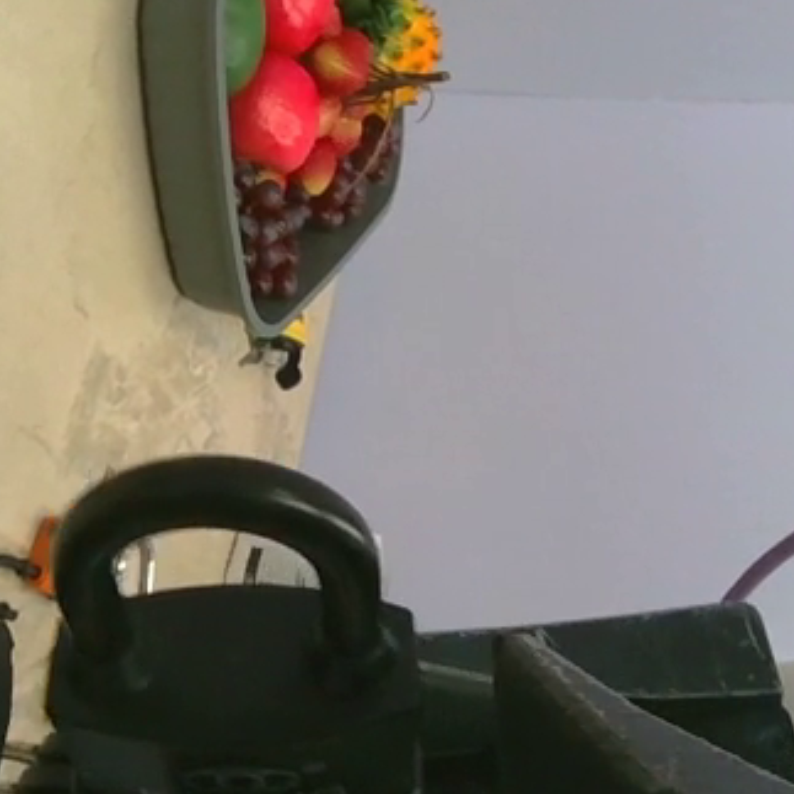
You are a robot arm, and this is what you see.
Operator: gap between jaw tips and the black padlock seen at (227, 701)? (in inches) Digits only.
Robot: 0.6
